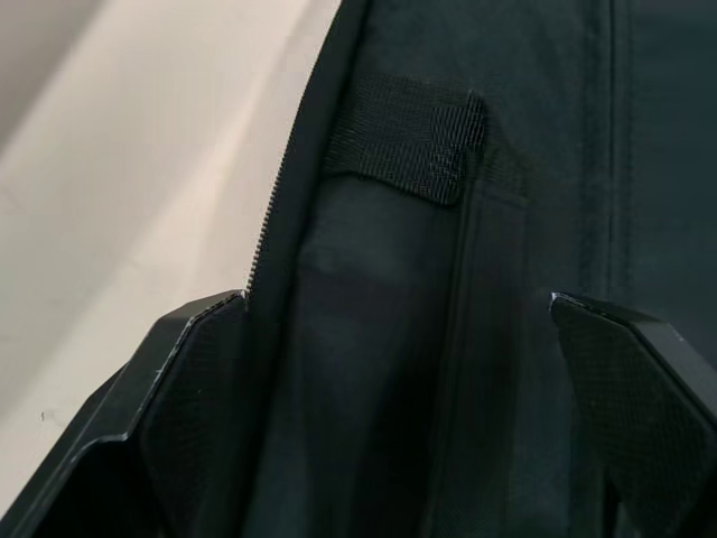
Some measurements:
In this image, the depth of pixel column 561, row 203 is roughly 127mm.
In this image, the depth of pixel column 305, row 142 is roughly 117mm.
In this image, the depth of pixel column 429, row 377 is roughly 103mm.
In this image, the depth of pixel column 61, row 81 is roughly 142mm.
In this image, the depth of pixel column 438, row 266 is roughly 113mm.
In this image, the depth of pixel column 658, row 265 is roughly 121mm.
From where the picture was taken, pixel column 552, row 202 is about 126mm away.
